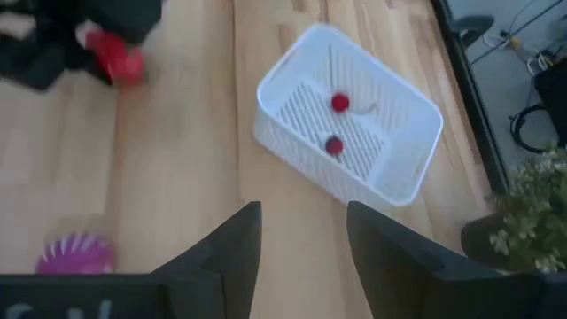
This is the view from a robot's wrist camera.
Q1. how much further does the gripper need to advance to be level with the basket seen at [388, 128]
A1. 0.29 m

Q2. How big is the sideways gap from the hand to the red fruit seen at [339, 102], and which way?
A2. right: 0.07 m

Q3. lateral delta fingertips to the basket
A3. right: 0.14 m

